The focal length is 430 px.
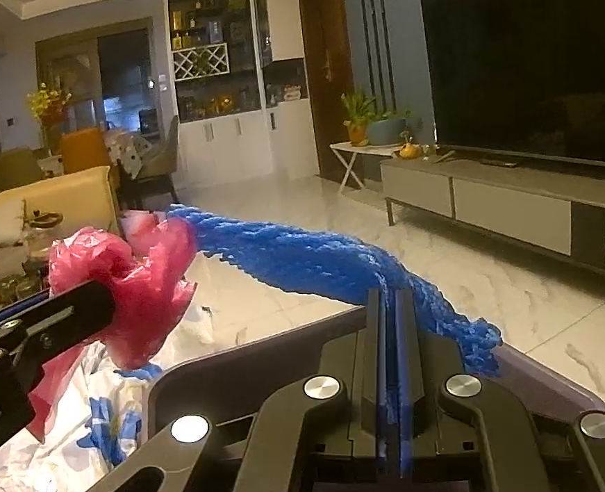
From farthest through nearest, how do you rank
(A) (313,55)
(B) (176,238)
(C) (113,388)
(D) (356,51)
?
(A) (313,55) > (D) (356,51) > (C) (113,388) > (B) (176,238)

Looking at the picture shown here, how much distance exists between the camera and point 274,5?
4170mm

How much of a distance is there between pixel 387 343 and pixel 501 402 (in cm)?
3.4

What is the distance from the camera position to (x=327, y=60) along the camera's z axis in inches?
153.47

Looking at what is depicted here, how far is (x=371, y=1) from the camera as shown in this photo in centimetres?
276.2

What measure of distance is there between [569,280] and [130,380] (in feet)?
5.13

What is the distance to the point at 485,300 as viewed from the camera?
57.19 inches

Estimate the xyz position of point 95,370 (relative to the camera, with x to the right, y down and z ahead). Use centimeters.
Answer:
(-18.4, 11.0, 33.4)

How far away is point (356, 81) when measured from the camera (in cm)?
333.9

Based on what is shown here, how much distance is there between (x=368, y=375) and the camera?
8.9 centimetres

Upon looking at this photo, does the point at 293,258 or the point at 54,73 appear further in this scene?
the point at 54,73

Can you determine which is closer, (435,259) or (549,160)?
(549,160)

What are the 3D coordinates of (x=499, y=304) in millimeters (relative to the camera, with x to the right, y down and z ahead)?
(683, 218, 1397)

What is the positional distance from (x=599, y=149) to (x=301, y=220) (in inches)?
80.69

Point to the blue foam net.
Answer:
(308, 259)

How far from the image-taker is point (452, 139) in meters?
2.06

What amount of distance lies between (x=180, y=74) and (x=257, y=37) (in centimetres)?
102.3

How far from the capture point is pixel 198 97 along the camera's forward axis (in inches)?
190.71
